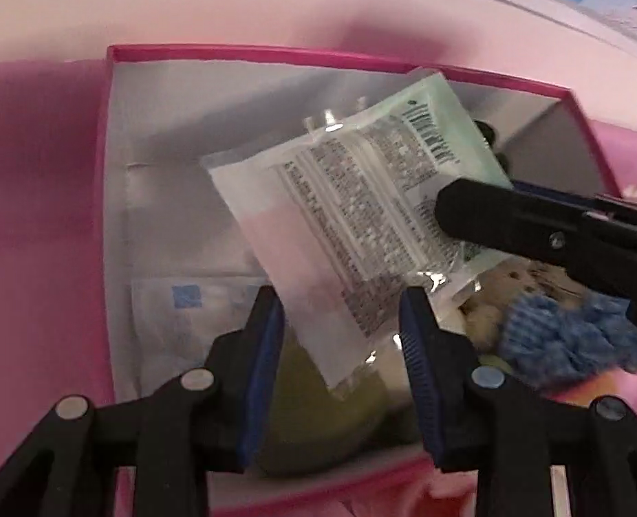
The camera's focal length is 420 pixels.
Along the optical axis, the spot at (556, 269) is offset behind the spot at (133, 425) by 5.9 inches.
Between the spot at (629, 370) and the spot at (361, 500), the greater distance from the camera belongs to the spot at (361, 500).
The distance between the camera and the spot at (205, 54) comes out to 6.2 inches.
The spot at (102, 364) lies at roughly 4.4 inches from the camera.
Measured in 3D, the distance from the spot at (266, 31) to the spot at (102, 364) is 7.5 inches.
